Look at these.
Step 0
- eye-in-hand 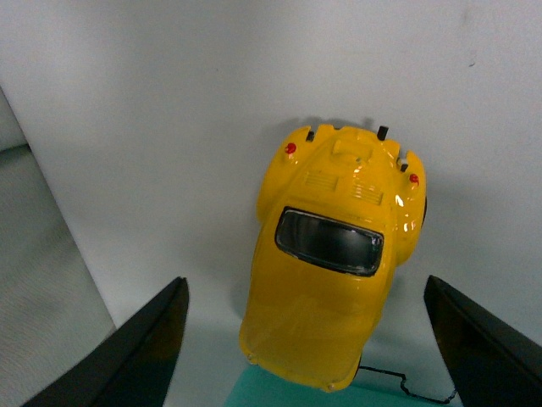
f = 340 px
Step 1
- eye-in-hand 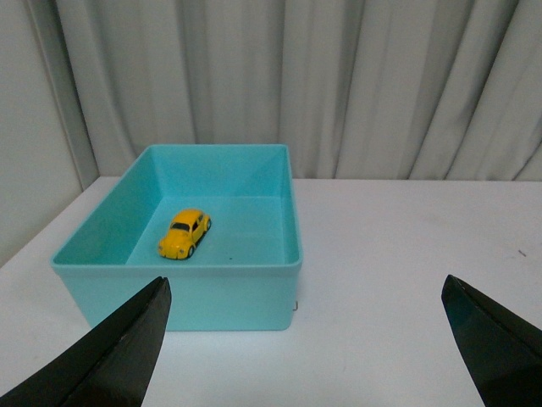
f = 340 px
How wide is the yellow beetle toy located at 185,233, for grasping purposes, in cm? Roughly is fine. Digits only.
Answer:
5
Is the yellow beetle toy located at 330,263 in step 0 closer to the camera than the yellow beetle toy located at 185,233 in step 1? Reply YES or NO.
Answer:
YES
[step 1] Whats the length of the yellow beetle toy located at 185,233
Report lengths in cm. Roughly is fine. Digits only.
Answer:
8
